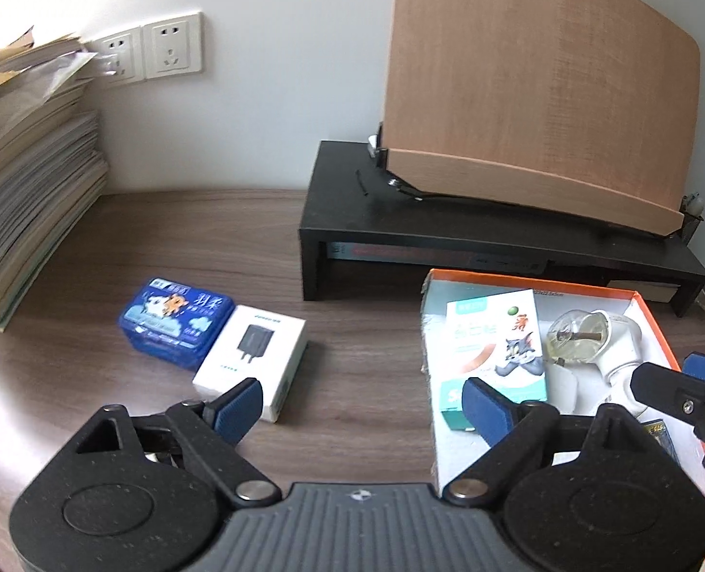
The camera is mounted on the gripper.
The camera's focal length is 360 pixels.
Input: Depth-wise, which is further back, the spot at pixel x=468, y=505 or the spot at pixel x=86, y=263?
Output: spot at pixel x=86, y=263
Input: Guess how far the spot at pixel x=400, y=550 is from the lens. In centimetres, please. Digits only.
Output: 4.4
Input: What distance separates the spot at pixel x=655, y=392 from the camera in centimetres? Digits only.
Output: 10.2
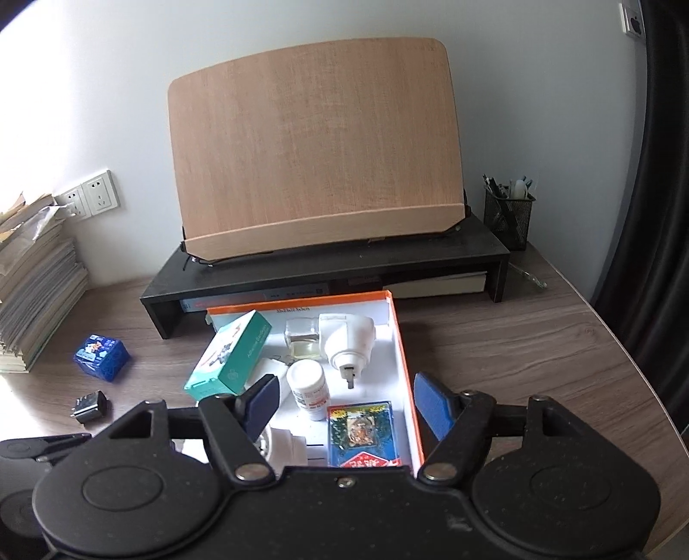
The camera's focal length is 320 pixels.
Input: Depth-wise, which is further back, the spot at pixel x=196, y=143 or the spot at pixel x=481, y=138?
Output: spot at pixel x=481, y=138
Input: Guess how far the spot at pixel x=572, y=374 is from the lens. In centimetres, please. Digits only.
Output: 28.5
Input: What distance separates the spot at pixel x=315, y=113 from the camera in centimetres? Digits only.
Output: 35.2
